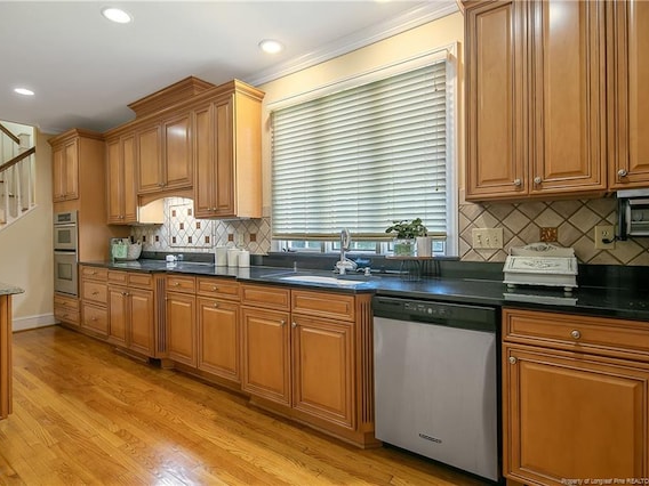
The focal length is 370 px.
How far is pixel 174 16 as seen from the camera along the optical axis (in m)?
2.49

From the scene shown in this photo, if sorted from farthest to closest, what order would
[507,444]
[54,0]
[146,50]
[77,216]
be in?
[77,216] → [146,50] → [54,0] → [507,444]

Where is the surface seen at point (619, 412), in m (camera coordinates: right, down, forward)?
(1.08, 0.62, 1.38)

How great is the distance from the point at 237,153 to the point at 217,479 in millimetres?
2401

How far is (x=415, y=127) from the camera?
254 centimetres

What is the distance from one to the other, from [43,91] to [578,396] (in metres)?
4.97

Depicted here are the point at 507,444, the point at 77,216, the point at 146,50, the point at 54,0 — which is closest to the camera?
the point at 507,444

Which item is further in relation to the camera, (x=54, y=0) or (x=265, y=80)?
(x=265, y=80)

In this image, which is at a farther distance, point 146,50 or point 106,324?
point 106,324

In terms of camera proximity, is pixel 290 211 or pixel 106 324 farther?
pixel 106 324

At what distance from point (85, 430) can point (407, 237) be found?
2.31 m

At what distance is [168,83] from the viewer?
141 inches

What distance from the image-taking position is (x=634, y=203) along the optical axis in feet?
5.48

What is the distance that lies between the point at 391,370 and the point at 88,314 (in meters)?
3.82

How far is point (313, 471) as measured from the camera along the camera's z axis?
1860mm

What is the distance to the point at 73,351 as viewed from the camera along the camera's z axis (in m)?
3.84

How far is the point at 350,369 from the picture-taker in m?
2.06

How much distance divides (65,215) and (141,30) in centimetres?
314

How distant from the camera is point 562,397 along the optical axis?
58.8 inches

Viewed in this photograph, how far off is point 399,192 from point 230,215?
1.50 meters

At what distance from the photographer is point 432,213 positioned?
2.48 metres

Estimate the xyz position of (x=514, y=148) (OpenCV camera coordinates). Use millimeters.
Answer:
(950, -471, 1873)

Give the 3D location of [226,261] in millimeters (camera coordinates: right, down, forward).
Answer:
(-921, 177, 3486)
